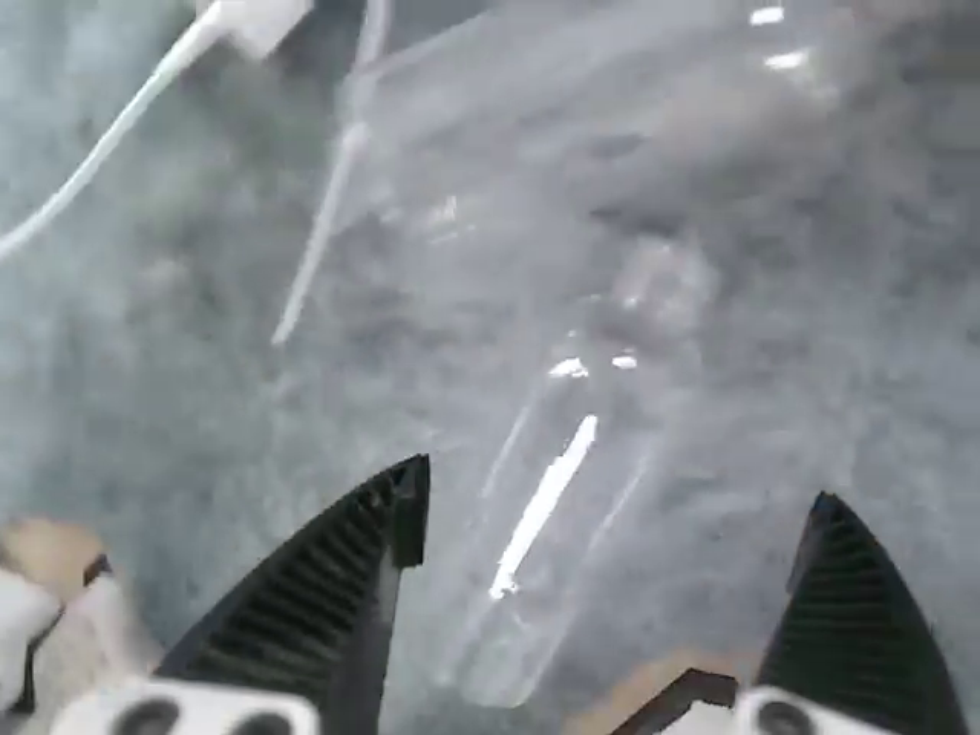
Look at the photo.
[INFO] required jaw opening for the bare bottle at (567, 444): 1.4 in
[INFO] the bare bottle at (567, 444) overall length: 5.5 in
